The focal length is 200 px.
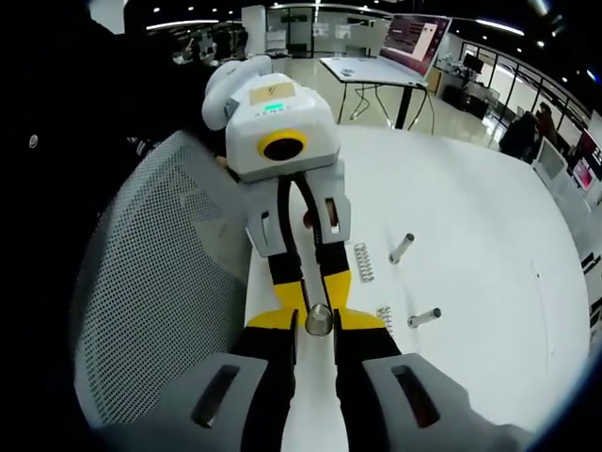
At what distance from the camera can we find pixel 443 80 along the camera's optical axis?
2584 millimetres

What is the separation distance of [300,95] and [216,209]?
0.210 m

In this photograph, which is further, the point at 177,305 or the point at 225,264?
the point at 225,264

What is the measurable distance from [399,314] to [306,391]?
0.468ft

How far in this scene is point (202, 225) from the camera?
0.225 meters

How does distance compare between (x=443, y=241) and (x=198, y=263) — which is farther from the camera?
(x=443, y=241)

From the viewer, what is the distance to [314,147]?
10.9 cm

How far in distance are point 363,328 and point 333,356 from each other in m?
0.143

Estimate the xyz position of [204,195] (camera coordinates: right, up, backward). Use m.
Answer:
(-0.133, 0.036, -0.232)

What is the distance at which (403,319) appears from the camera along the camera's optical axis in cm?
20.4

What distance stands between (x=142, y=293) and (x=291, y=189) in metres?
0.276

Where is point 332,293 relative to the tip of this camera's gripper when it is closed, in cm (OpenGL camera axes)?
(1.5, 0.9, -1.7)

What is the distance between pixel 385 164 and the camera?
1.257 ft

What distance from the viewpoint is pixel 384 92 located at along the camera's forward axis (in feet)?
8.370

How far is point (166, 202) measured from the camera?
177 mm

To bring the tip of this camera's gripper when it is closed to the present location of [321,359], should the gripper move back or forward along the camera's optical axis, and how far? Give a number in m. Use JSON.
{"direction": "forward", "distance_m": 0.058}

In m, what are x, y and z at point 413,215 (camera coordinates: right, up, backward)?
(0.177, 0.014, -0.301)

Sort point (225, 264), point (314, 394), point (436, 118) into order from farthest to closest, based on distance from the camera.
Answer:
point (436, 118) → point (225, 264) → point (314, 394)

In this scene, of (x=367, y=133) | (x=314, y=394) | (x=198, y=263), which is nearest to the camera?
(x=314, y=394)

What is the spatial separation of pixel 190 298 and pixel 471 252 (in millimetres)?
416

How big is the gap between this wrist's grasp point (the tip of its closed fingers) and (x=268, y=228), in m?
0.070

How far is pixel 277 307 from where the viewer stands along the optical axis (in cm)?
22.2

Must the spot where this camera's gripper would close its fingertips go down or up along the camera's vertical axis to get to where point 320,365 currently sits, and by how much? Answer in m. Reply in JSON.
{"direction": "down", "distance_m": 0.095}

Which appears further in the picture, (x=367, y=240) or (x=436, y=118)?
(x=436, y=118)

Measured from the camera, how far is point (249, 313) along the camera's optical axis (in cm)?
21.8

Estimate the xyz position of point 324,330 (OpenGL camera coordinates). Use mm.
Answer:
(10, -68, -112)

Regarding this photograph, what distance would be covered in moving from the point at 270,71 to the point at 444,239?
32.5 cm
